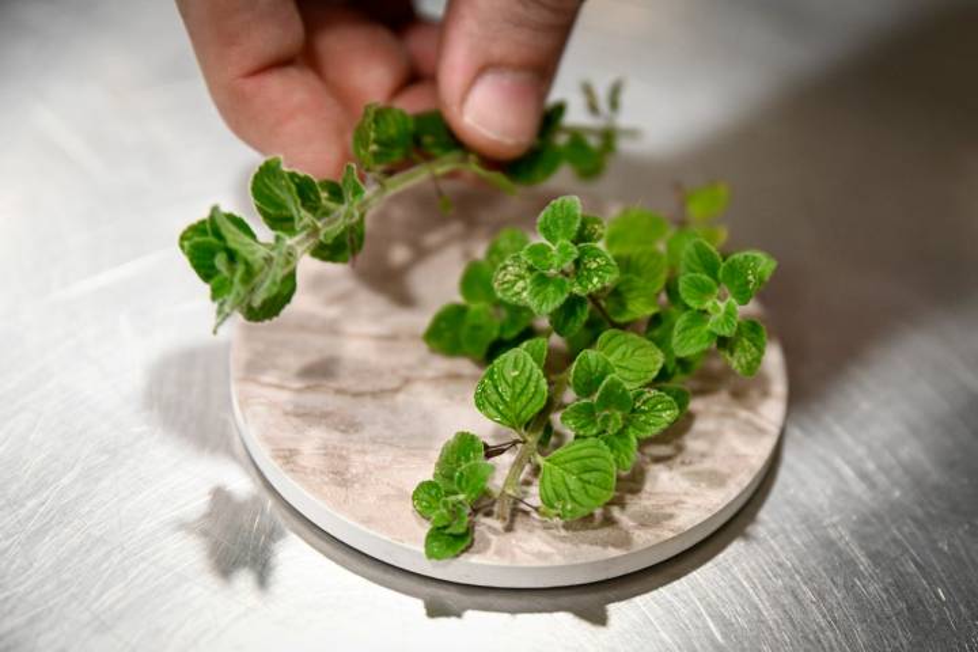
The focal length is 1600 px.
How much distance separates the camera from the fuzzy mint leaf located at (577, 478)? Tell me briefly.
About 27.7 centimeters from the camera.
What's the z-distance of the green leaf located at (511, 390) from the camera? Tell me briefly.
Maybe 28.2 centimeters.
From where this photo was taken, how far away is the round serving board located at (410, 401)? Tell me briefly.
Its depth is about 31.5 centimeters.
quick q: the spot at pixel (333, 55) under 21 centimeters from the cam?
No.
